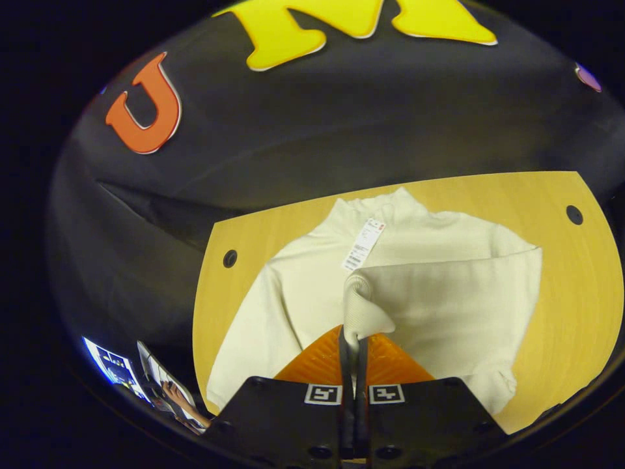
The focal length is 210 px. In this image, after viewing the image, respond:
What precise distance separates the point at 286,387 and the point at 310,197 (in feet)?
1.610

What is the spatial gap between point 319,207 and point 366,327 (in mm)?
406

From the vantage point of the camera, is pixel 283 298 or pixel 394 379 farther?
pixel 283 298

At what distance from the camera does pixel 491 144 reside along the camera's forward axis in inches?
10.38

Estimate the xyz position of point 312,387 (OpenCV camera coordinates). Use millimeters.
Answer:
(-4, 70, 63)

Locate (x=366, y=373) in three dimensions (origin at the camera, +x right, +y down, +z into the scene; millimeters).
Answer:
(22, 77, 78)

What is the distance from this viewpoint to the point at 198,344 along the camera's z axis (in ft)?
1.520

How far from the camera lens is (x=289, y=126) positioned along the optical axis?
1.081ft

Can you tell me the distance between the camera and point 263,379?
0.223 feet

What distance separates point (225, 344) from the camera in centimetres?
40.9

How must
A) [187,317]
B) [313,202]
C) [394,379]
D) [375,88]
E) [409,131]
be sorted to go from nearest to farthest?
[394,379], [375,88], [409,131], [313,202], [187,317]

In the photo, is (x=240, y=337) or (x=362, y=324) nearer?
(x=362, y=324)

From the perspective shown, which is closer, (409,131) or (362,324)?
(362,324)

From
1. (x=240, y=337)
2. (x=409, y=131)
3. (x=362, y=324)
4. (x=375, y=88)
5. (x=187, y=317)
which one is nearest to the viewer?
(x=362, y=324)

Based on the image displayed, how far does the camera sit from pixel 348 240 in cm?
40.6

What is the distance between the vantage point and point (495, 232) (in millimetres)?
268

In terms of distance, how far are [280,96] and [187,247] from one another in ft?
2.555

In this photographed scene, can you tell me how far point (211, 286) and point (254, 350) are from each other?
0.262m

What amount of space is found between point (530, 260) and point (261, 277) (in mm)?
519

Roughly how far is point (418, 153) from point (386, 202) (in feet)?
0.446

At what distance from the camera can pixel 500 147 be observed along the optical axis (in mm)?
259

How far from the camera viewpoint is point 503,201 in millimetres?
291

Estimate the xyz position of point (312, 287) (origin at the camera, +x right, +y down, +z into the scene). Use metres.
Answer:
(-0.002, 0.114, 0.387)
